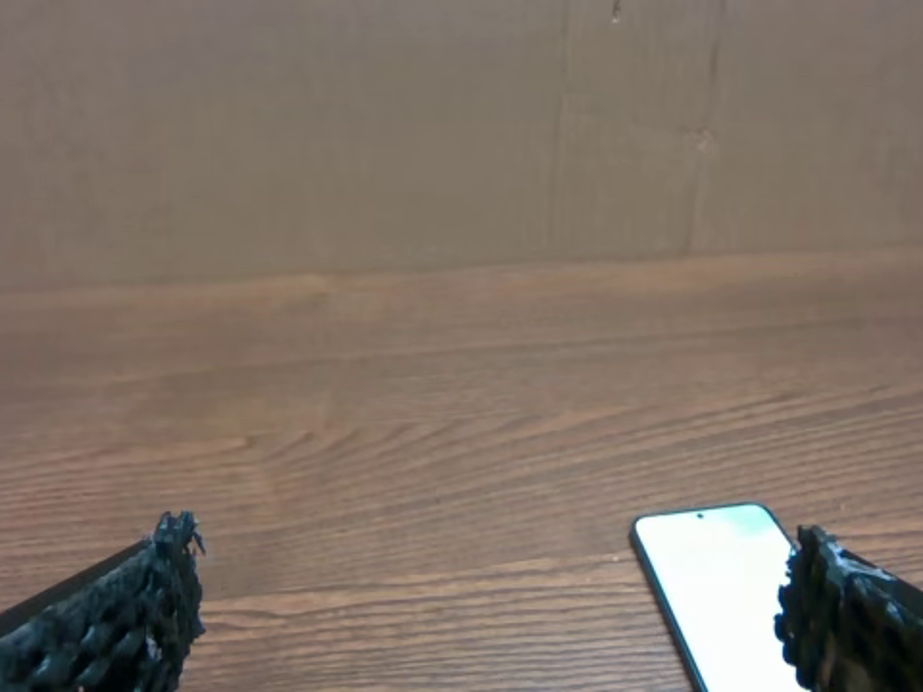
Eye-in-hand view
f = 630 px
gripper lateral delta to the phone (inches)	right by 4.2
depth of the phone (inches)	12.1
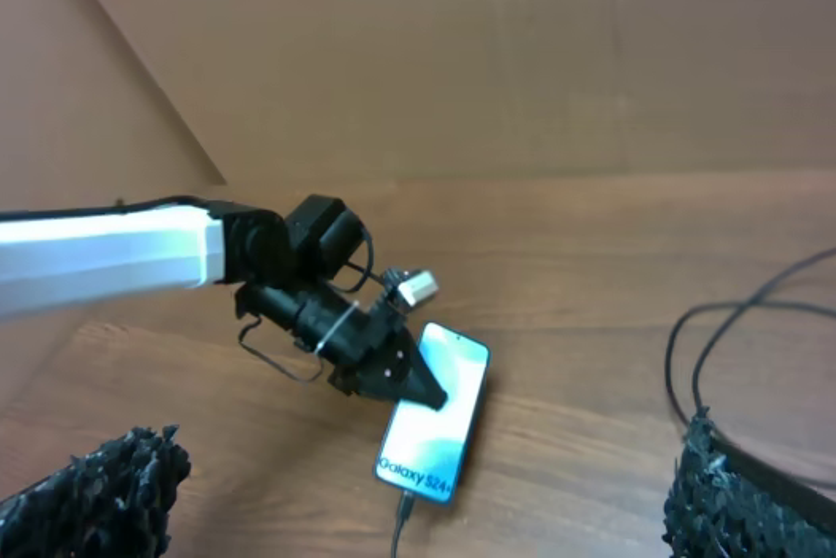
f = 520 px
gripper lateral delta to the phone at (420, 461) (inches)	left by 0.4
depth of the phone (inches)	17.9
